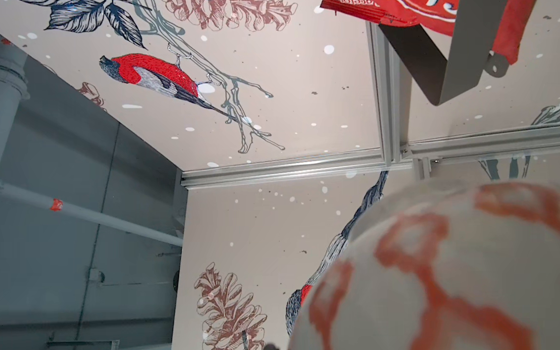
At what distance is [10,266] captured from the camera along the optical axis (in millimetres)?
2322

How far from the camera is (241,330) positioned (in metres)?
0.738

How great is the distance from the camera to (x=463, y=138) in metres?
0.678

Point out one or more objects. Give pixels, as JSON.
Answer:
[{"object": "bowl", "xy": [512, 314]}]

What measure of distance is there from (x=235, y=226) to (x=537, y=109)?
66.5 centimetres

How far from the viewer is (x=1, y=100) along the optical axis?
5.130ft

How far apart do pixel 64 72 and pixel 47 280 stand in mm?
2573

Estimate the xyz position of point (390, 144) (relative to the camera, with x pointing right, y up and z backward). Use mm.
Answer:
(213, 55, -627)

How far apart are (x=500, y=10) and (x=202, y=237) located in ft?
2.483

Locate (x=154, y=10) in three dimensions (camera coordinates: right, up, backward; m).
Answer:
(-0.165, 0.203, -0.439)

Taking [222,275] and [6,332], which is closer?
[222,275]

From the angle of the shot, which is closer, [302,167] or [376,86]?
[376,86]

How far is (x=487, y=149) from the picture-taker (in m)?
0.665

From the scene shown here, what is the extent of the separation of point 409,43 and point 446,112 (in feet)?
1.076

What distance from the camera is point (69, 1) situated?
43.4 centimetres

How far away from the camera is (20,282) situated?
2.369 metres

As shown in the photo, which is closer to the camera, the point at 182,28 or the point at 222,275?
the point at 182,28

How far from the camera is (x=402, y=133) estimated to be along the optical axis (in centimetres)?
67.9
